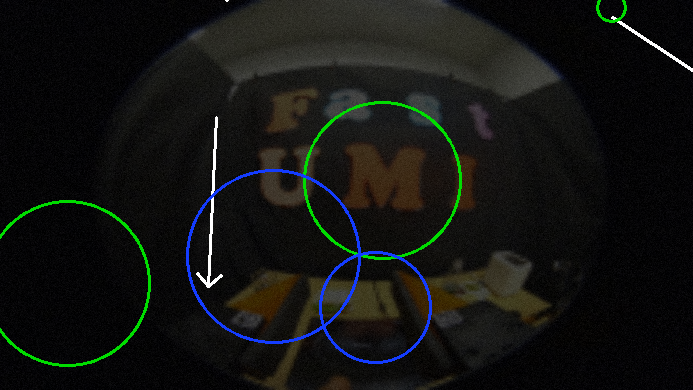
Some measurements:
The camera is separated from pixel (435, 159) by 0.75 m.
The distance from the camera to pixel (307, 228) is 0.80 m.
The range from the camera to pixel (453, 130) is 0.75 m.
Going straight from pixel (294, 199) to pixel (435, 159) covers 0.72 m.
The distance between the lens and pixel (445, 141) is 0.75 m.
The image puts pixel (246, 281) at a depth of 0.80 m.
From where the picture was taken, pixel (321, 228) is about 0.79 m away.
